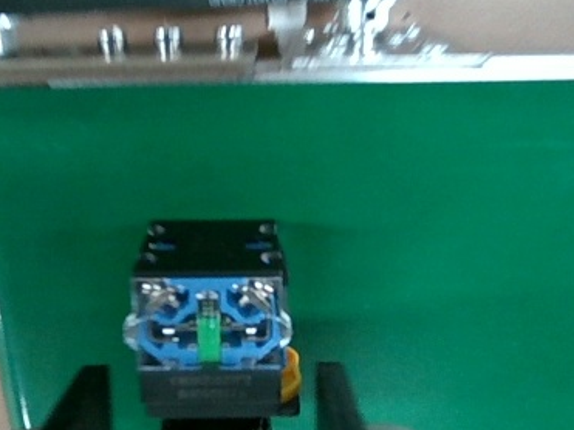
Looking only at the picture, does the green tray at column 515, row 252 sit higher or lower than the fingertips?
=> Higher
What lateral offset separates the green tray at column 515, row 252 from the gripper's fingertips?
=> Right 8.0 centimeters
